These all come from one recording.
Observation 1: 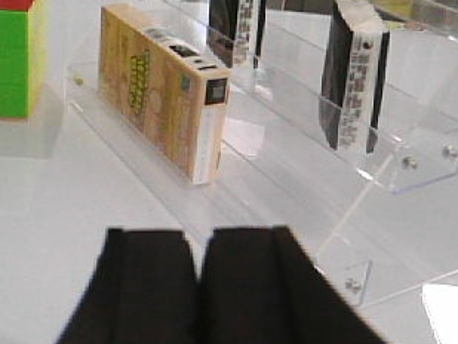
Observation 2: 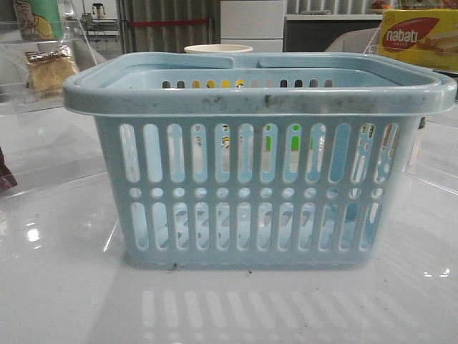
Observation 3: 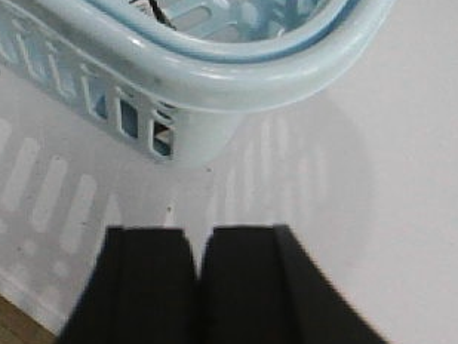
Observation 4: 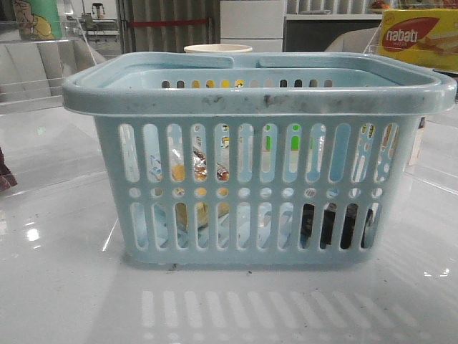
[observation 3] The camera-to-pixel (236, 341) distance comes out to 9 cm.
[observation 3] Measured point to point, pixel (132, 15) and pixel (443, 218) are 26 cm apart.
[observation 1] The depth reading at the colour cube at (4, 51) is 53 cm.
